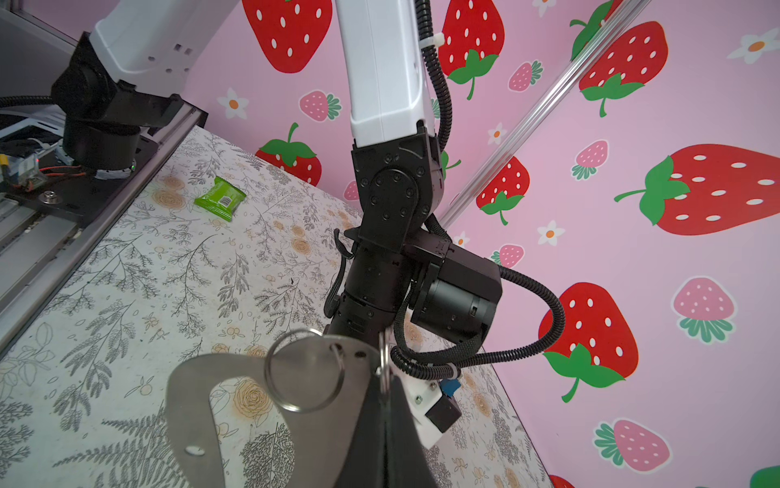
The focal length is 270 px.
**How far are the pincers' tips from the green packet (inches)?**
17.7 inches

